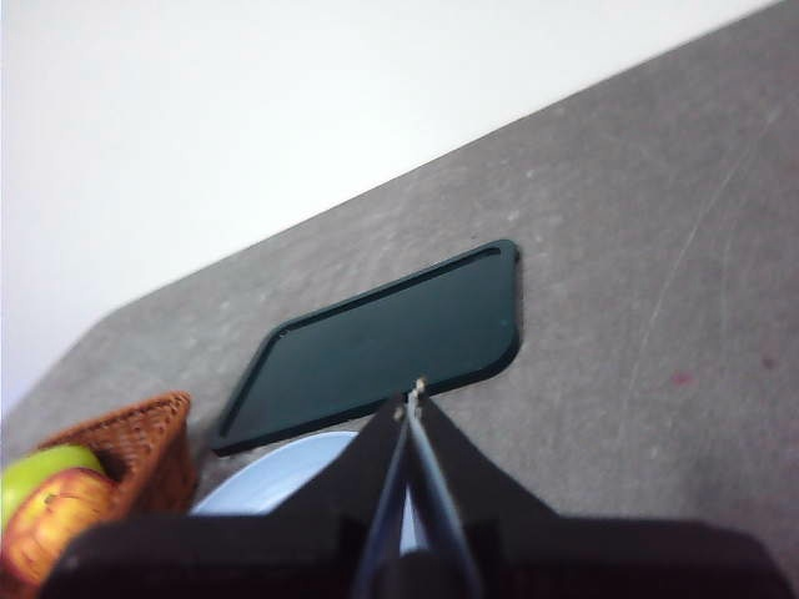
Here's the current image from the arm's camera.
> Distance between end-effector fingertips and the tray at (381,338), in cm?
32.6
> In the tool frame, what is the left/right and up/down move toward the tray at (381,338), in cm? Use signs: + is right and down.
(-2.3, 12.1)
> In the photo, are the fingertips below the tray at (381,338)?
yes
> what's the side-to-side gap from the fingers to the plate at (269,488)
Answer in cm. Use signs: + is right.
-8.7
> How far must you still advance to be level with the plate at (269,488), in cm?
17.8
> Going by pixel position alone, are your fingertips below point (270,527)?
no
